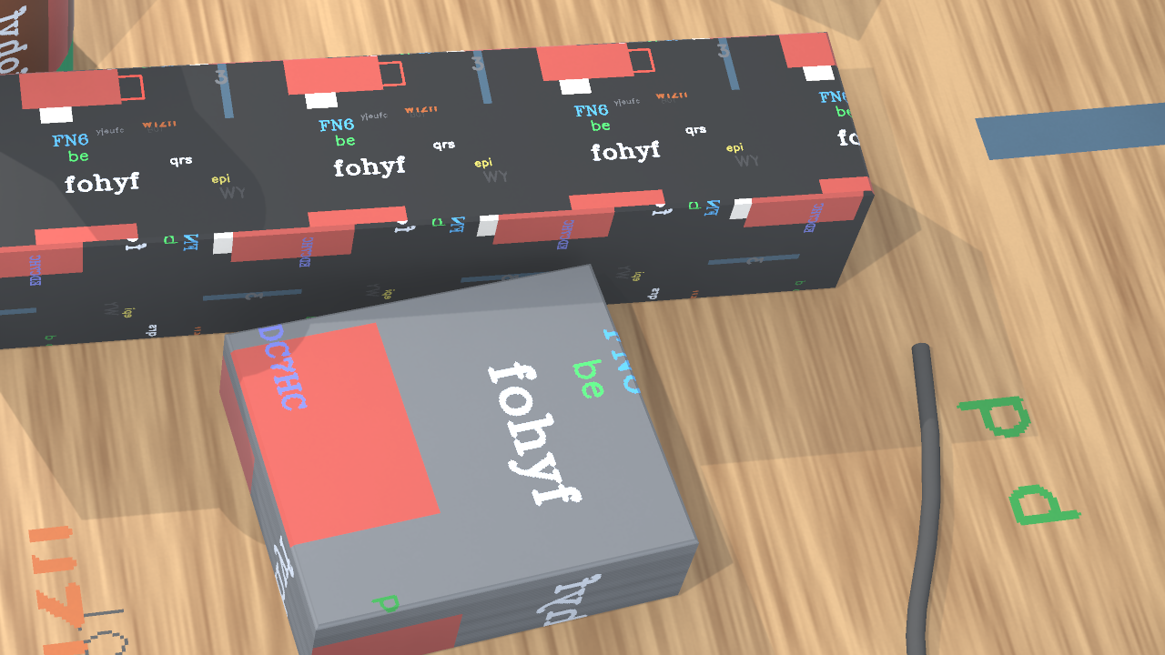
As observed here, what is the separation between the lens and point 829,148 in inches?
23.69

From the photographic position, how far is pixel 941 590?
0.59 m

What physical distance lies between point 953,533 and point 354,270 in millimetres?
141

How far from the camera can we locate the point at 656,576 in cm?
56.7

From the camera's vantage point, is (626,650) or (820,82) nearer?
(626,650)

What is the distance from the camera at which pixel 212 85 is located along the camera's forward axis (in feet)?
1.92

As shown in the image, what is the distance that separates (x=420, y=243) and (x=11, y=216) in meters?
0.08

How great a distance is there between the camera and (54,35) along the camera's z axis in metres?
0.60

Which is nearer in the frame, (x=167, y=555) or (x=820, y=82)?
(x=167, y=555)

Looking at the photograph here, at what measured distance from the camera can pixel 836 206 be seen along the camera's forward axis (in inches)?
23.58

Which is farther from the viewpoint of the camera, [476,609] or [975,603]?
[975,603]

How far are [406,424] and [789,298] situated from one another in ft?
0.35

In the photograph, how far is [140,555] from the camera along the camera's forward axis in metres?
0.57

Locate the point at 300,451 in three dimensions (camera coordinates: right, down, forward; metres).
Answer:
(-0.056, 0.025, 0.556)

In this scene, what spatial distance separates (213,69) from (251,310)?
52 mm

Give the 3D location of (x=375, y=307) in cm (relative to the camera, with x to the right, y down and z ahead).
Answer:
(-4.3, -0.4, 57.7)

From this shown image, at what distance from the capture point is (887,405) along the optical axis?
61.4 centimetres
